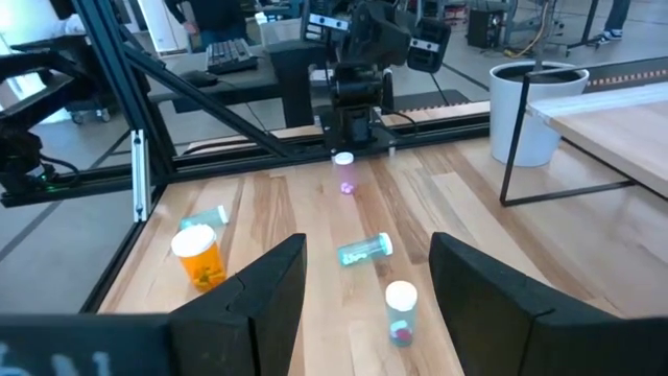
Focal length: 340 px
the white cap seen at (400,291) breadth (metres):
0.03
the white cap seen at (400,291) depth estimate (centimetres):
29
